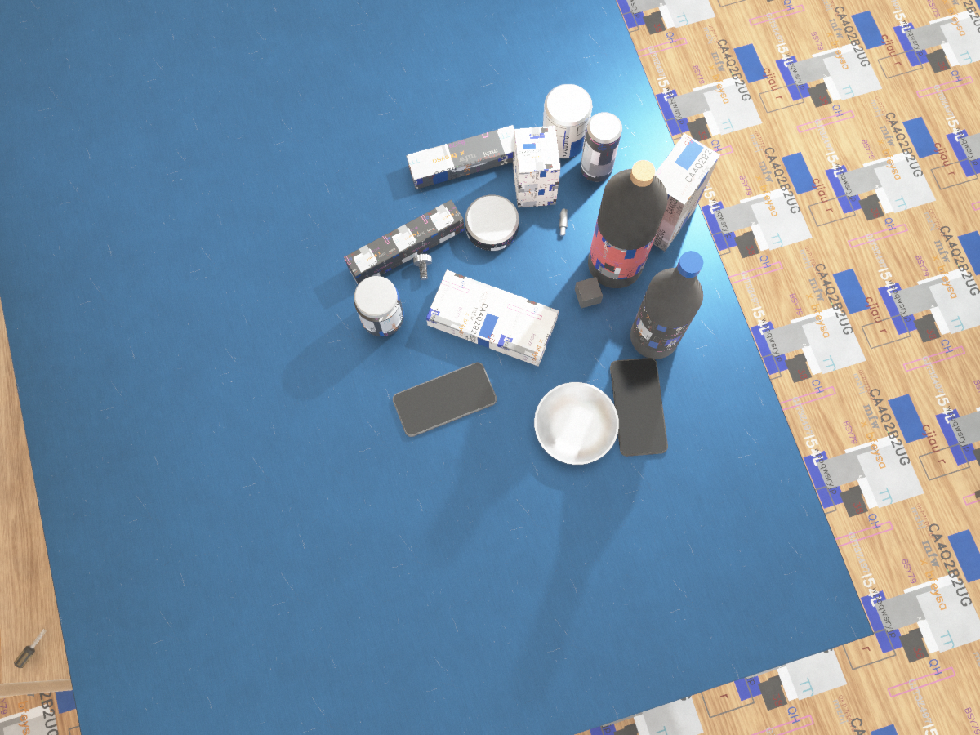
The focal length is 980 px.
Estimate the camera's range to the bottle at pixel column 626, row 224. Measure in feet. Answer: 4.3 ft
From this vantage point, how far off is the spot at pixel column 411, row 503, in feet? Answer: 4.8 ft
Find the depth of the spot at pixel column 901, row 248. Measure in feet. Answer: 7.4 ft
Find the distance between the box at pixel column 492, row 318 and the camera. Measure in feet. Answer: 4.9 ft
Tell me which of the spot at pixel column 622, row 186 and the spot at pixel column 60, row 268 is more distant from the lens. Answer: The spot at pixel column 60, row 268
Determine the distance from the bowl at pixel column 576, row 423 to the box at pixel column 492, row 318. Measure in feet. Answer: 0.7 ft
